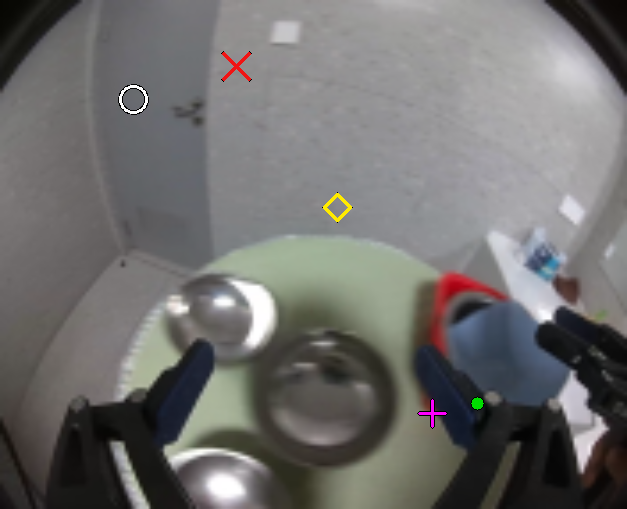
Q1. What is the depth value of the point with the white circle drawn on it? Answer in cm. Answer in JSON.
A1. {"estimate_cm": 60.0}

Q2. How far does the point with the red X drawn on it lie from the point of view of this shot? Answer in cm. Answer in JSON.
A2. {"estimate_cm": 50.0}

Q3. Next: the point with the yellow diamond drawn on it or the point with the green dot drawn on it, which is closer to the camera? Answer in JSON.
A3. {"estimate": "point with the green dot drawn on it"}

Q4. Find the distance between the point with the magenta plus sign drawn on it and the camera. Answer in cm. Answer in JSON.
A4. {"estimate_cm": 27.2}

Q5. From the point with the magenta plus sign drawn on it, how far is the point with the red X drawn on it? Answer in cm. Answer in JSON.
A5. {"estimate_cm": 83.1}

